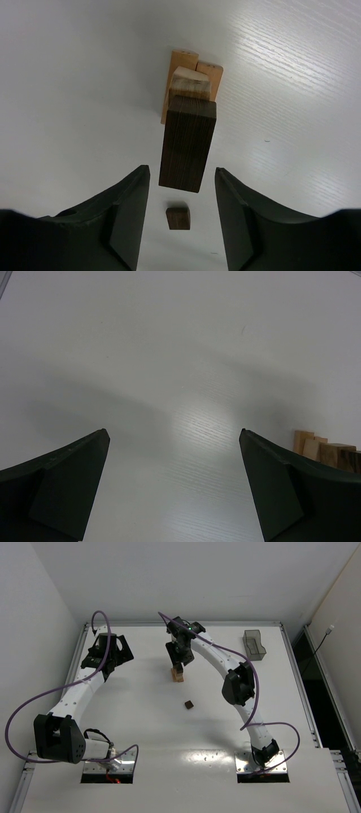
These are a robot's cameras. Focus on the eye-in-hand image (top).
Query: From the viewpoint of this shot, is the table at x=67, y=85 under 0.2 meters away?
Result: nope
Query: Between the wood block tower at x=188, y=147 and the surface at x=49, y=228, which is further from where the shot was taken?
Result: the wood block tower at x=188, y=147
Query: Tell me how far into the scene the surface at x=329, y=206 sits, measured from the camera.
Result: 0.282 meters
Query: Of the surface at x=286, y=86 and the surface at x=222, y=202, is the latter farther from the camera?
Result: nope
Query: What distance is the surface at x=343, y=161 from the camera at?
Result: 0.248 meters
